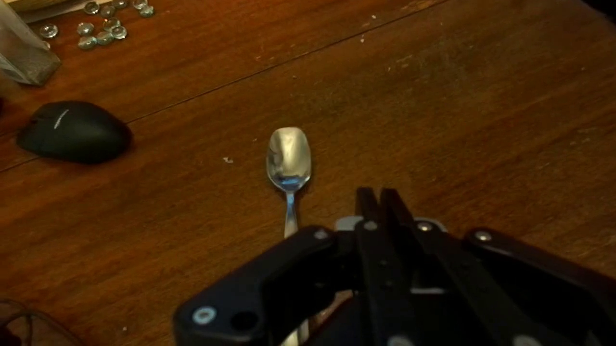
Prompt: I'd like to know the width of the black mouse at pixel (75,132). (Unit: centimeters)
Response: 5.9

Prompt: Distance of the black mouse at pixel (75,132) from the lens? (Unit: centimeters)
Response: 32.1

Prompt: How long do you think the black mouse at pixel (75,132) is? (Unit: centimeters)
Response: 9.6

